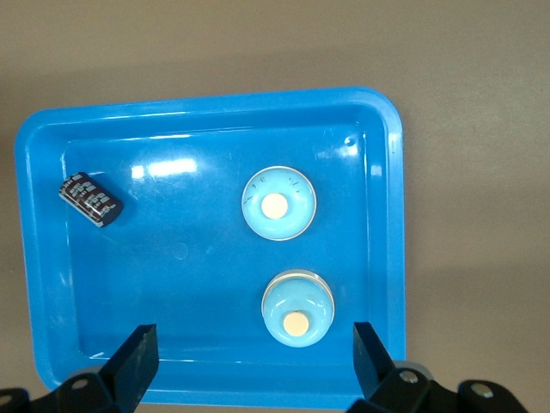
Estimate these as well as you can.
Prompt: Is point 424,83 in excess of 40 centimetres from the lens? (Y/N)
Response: N

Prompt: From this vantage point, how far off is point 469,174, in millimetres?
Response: 280 millimetres

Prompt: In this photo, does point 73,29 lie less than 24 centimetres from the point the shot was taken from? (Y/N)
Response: N

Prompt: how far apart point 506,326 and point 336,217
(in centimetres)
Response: 17.5 centimetres

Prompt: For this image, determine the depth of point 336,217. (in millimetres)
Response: 292 millimetres

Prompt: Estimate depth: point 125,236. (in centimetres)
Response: 31.7 centimetres

